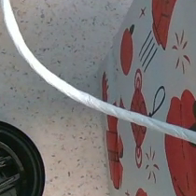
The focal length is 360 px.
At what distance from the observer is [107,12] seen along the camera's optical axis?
40.9cm

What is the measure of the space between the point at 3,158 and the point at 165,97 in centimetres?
16.0

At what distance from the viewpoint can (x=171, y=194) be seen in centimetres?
17.9

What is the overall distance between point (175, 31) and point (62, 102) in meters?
0.21

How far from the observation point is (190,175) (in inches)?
6.17

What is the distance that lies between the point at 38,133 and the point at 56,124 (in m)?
0.02

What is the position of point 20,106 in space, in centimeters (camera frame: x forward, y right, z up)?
(35.3, -7.2, -0.7)

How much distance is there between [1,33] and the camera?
37.3 centimetres

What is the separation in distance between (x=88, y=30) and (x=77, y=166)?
0.15 metres

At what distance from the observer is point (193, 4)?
0.485ft

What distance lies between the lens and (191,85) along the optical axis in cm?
15.2

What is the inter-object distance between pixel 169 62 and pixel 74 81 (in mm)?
206

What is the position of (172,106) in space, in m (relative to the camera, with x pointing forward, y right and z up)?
(0.172, 0.036, -0.004)

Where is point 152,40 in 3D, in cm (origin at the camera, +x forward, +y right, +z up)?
(19.7, 3.0, 3.1)

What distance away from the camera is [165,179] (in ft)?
0.61

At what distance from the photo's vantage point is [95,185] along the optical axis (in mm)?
344

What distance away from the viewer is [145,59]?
8.23 inches

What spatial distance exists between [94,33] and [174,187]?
0.25 metres
